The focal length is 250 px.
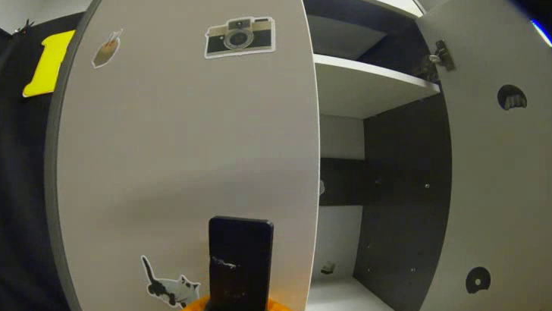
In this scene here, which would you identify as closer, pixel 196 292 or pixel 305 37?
pixel 196 292

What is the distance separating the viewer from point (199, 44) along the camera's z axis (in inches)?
5.70

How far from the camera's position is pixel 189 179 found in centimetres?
13.5

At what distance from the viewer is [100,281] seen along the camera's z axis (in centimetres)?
11.6

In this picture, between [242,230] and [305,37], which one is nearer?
[242,230]

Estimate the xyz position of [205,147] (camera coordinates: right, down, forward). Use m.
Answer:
(-0.040, -0.006, 0.138)

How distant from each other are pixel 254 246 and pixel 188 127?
0.09 meters

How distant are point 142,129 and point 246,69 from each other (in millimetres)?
77

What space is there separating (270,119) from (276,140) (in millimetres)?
15

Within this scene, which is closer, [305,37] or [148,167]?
[148,167]

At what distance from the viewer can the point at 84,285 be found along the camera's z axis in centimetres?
11.2

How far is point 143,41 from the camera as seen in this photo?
138 millimetres

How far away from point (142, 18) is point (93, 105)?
3.40 inches

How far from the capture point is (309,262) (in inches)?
5.52

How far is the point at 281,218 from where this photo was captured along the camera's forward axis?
0.463ft

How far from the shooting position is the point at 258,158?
14.6 centimetres

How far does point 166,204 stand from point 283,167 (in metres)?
0.07

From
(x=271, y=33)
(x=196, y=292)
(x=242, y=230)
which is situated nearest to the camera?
(x=242, y=230)

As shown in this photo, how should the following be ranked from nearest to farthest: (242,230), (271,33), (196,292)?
(242,230), (196,292), (271,33)

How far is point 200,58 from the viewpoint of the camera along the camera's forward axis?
14.4 cm

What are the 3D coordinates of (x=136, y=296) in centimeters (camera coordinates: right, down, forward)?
(-9.3, 10.6, 12.0)

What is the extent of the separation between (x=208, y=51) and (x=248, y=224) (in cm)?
12.5

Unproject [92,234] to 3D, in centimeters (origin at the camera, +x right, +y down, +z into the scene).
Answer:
(-11.9, 5.5, 11.9)
